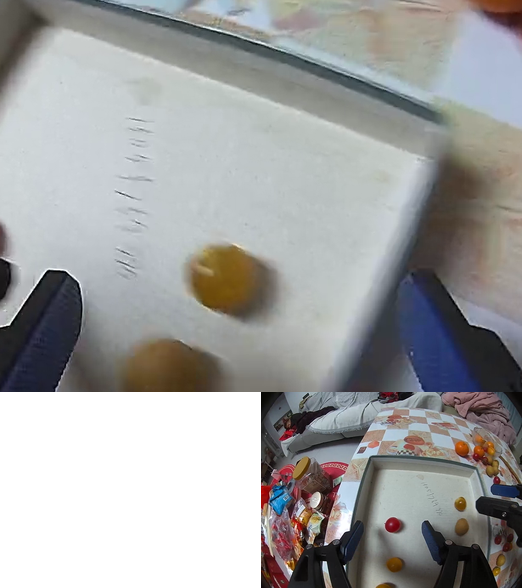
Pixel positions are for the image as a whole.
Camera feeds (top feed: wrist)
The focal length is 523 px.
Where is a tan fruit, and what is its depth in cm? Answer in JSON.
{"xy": [167, 376], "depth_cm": 14.8}
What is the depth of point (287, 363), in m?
0.160
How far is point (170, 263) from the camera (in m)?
0.182
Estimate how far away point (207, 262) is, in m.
0.159
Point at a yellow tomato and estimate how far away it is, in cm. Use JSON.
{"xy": [223, 279], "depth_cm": 15.8}
